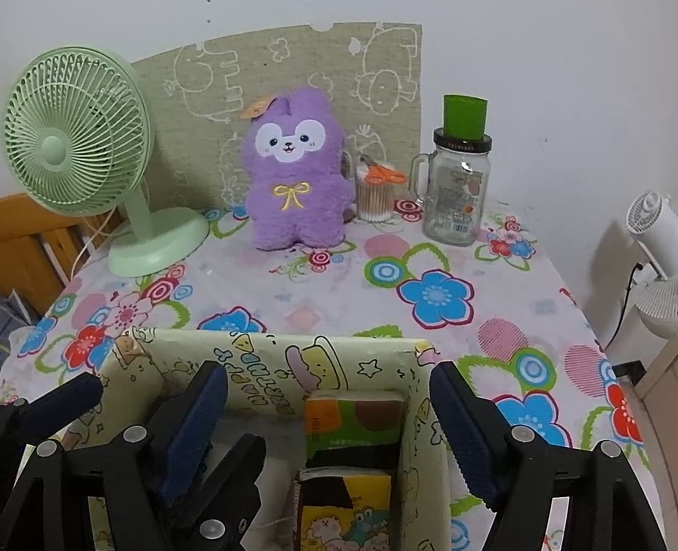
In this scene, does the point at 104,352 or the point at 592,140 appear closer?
the point at 104,352

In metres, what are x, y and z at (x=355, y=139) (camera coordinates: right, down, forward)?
(0.026, -0.206, 0.474)

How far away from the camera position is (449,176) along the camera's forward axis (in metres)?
0.361

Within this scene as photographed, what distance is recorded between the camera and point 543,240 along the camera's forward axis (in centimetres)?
57.0

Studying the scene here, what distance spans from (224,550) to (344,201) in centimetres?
39.3

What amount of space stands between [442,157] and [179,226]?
14.95 inches

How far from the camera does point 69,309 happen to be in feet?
1.141

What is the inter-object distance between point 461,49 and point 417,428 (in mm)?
486

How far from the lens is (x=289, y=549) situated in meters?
0.148

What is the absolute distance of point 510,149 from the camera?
46.8 centimetres

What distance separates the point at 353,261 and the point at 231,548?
35.1 centimetres

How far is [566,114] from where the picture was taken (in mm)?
415

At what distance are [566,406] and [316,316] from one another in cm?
25.6

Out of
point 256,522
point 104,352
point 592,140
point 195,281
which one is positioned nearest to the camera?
point 256,522

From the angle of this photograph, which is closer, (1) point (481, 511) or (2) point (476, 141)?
(1) point (481, 511)

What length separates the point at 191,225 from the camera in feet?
1.505

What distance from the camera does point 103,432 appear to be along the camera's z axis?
14.5 centimetres

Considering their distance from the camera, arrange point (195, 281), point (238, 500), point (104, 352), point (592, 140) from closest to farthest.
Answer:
point (238, 500), point (104, 352), point (195, 281), point (592, 140)

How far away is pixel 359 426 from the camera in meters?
0.169

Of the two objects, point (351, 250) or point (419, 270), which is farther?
point (351, 250)

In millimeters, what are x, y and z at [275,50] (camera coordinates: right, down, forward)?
(-87, -321, 388)

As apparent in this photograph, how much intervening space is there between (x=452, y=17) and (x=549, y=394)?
485 mm

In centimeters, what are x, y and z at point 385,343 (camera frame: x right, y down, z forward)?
(2.5, 3.6, 17.5)
